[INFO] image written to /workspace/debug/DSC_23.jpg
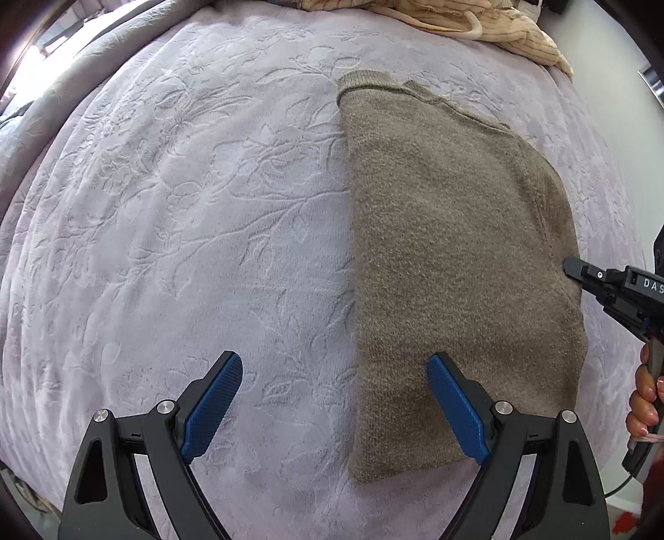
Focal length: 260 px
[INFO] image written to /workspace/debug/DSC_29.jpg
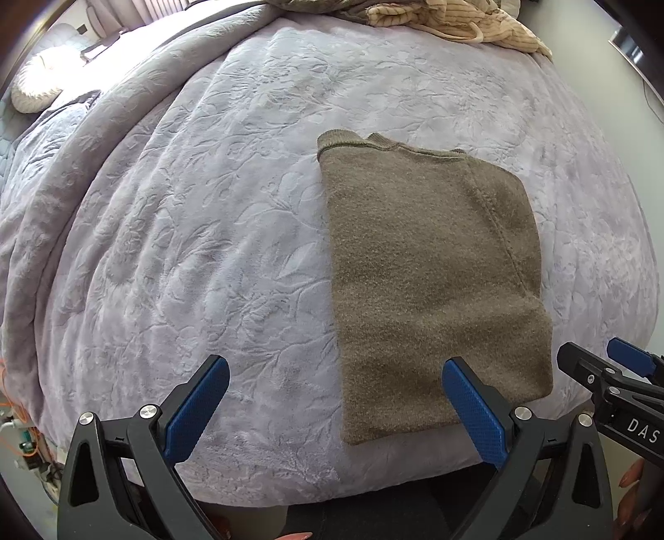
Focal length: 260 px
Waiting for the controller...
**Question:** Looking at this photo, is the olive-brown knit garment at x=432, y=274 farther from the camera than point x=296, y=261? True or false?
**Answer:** False.

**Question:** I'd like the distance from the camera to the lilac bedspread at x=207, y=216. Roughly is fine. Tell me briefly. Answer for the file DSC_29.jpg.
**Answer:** The lilac bedspread at x=207, y=216 sits about 273 millimetres away.

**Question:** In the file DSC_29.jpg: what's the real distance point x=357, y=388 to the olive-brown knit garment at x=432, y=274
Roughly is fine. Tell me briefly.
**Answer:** Just about 118 millimetres.

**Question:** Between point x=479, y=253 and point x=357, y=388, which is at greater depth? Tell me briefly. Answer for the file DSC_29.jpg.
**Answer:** The farther one is point x=479, y=253.

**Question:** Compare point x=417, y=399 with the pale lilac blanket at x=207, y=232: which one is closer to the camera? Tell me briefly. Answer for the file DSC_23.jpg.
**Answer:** That's point x=417, y=399.

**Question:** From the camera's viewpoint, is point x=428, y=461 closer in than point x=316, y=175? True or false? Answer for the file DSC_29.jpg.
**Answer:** True.

